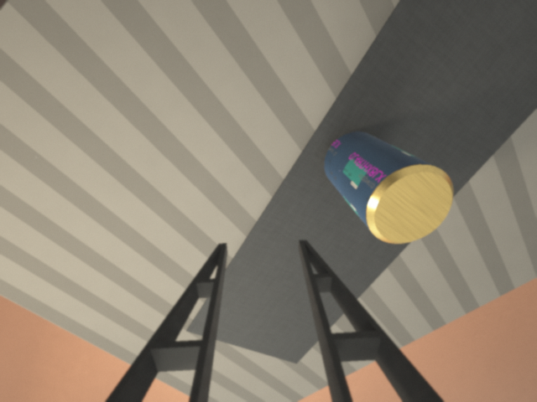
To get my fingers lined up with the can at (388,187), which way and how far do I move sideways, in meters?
Right by 0.089 m
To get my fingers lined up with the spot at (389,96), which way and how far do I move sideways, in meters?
Right by 0.138 m
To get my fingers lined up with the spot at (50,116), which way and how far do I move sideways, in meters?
Left by 0.202 m
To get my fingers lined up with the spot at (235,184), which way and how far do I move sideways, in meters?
Left by 0.028 m
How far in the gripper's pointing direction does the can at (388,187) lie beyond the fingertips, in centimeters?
About 5.9 cm
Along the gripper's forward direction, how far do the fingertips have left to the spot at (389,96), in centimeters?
About 18.3 cm
